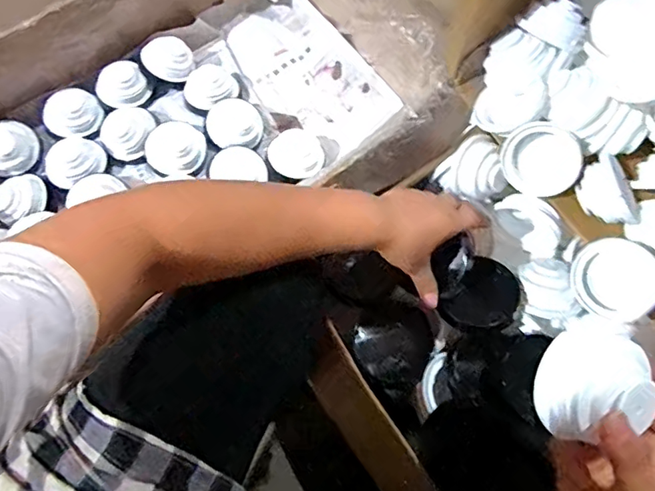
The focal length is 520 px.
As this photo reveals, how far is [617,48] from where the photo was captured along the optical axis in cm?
52.8

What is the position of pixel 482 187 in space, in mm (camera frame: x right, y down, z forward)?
(182, -70, 593)

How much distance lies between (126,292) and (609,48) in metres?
0.535

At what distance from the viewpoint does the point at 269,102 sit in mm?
827

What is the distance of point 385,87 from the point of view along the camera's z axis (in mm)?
801

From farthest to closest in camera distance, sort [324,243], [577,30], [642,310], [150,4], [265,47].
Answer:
1. [265,47]
2. [150,4]
3. [577,30]
4. [642,310]
5. [324,243]

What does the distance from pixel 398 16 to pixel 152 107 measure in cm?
41.0

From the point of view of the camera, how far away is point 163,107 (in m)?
0.812

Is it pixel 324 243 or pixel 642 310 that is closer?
pixel 324 243

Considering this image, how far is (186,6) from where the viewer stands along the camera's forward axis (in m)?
0.794

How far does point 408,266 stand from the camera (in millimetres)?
496

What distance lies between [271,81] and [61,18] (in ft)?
1.006

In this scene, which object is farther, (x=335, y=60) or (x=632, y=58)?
(x=335, y=60)

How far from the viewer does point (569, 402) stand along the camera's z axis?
1.061ft

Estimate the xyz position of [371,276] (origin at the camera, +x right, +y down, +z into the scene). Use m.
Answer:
(0.051, 0.033, 0.587)

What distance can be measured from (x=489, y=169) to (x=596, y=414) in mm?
335

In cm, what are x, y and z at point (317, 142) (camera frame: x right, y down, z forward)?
(-1.4, -15.8, 77.6)

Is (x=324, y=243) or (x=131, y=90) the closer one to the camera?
(x=324, y=243)

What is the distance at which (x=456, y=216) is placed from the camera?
498 mm

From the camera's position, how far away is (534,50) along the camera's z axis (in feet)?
1.818

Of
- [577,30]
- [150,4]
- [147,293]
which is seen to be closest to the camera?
[147,293]

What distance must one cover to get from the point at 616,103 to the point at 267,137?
487 mm

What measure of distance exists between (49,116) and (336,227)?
1.873 ft
